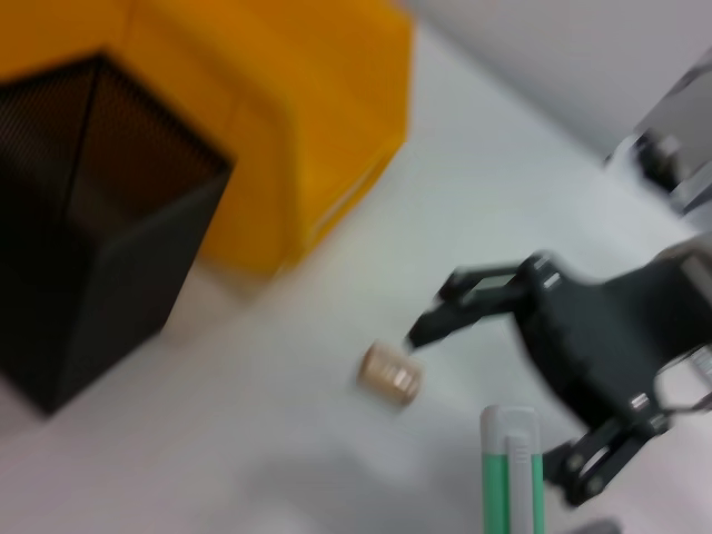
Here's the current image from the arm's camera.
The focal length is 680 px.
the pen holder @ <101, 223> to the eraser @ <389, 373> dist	16.7 cm
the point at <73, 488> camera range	27.2 cm
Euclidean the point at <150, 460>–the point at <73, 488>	3.3 cm
